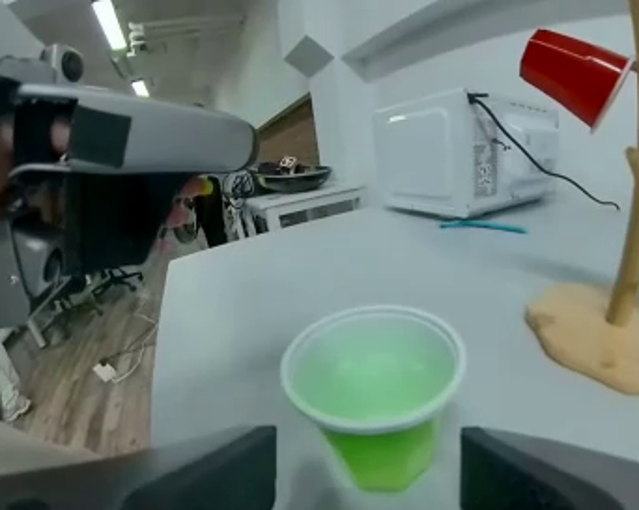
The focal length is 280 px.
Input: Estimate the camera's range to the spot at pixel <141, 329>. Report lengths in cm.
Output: Somewhere near 195.7 centimetres.
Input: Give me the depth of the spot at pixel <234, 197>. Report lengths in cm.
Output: Roughly 169.4 centimetres.
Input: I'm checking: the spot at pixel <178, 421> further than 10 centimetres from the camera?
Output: yep
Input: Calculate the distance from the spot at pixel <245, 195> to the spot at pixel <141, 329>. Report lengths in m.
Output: Straight line: 1.333 metres.
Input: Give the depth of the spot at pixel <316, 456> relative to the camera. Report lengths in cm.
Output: I'd say 13.9 centimetres.
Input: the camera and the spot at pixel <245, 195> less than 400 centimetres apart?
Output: yep
